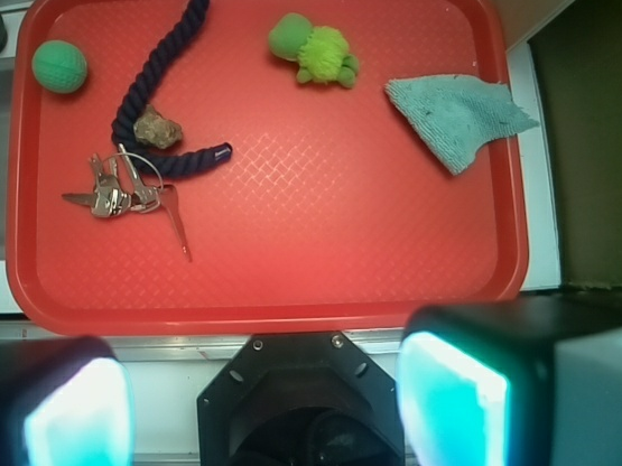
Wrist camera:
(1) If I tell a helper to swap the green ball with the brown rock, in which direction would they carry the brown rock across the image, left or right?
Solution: left
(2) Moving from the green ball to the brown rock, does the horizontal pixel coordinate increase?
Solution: yes
